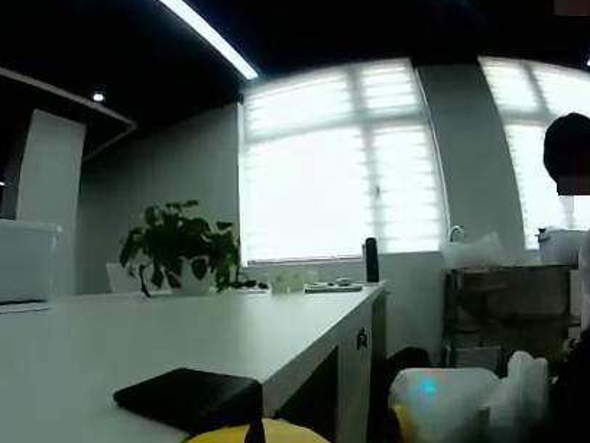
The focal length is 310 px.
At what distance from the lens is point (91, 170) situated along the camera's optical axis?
365.7 cm

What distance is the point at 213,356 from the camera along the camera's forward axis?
0.609 feet

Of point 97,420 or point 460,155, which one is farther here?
point 460,155

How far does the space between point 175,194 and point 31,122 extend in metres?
1.839

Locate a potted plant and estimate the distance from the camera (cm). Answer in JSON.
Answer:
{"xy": [175, 243], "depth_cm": 92.6}

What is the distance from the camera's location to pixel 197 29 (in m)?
1.831

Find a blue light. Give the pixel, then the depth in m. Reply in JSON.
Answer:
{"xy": [428, 388], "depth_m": 0.104}

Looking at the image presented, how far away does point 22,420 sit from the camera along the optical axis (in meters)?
0.063

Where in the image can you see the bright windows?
[339,161]

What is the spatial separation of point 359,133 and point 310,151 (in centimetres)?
45.8

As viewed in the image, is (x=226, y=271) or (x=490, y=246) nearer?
(x=226, y=271)

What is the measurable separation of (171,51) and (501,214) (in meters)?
3.298

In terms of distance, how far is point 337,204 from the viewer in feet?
8.092

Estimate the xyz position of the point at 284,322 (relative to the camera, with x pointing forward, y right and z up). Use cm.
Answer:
(36.0, -1.2, -12.3)

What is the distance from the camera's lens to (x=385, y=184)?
2364 millimetres

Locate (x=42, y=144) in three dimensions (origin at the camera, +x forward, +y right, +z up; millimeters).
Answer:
(2266, -2504, 947)

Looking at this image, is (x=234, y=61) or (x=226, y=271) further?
(x=234, y=61)

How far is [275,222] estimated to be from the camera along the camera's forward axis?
262.7cm

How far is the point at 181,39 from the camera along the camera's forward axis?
247.1 centimetres

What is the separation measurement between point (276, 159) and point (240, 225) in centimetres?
67.4
